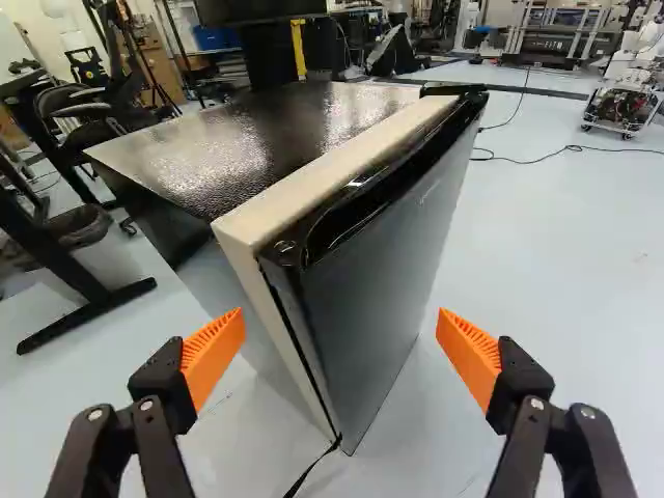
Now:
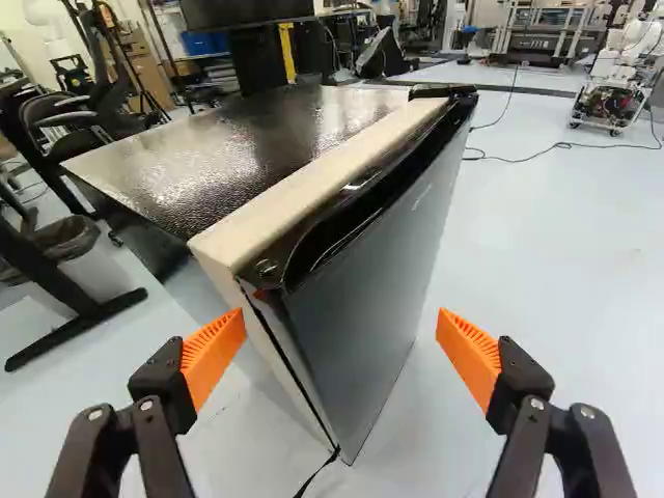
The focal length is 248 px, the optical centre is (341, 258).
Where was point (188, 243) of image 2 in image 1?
[211, 224]
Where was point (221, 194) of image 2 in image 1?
[240, 182]
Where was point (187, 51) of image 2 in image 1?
[199, 46]
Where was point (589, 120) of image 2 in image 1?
[601, 123]
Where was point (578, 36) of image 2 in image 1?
[593, 38]
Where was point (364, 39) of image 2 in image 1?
[375, 37]
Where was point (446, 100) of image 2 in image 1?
[457, 98]
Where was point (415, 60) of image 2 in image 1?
[426, 59]
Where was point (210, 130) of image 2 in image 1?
[225, 122]
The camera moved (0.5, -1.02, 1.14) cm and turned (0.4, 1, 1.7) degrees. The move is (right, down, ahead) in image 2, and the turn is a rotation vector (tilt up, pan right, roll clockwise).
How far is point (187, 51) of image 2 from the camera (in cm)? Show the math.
In image 1: (199, 46)
Lens distortion: small
With the camera's turn undone = (199, 46) rotated by (-0.4, -1, -1.7) degrees = (188, 51)
Shift in x = 188 - 187 = 1 px, too small to triangulate
Depth ≈ 362.8 cm
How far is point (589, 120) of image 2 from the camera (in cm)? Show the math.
In image 1: (601, 123)
Lens distortion: too large to triangulate
Depth ≈ 224.0 cm
